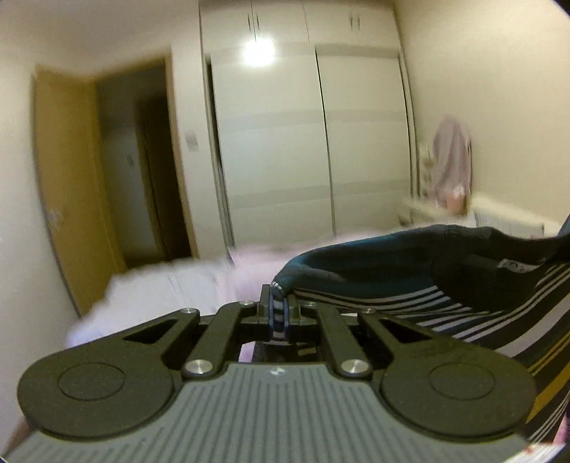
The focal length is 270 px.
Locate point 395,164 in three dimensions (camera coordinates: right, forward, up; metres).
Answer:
(1.006, 2.082, 0.521)

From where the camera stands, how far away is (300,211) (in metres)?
2.15

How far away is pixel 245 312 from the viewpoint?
0.325ft

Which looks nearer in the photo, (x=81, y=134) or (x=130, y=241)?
(x=81, y=134)

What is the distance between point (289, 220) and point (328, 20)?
1807 mm

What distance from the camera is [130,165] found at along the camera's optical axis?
2.50 metres

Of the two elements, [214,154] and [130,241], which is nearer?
[214,154]

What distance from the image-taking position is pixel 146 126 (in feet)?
7.94

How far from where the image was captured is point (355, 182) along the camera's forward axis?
2.11 m

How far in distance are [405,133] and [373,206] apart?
0.71m

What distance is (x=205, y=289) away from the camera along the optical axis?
990mm

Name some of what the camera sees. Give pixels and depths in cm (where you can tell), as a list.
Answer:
- white sliding wardrobe (306, 142): 202.1 cm
- open wooden door (67, 185): 138.7 cm
- white radiator (504, 217)

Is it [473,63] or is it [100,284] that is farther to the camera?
[100,284]

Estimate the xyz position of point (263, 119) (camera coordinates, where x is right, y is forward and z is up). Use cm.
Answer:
(-11.6, 196.7, 82.1)

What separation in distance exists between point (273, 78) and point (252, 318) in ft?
7.04

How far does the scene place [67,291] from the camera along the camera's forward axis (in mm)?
1382

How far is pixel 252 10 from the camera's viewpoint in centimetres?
170.5

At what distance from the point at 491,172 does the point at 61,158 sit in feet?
9.44
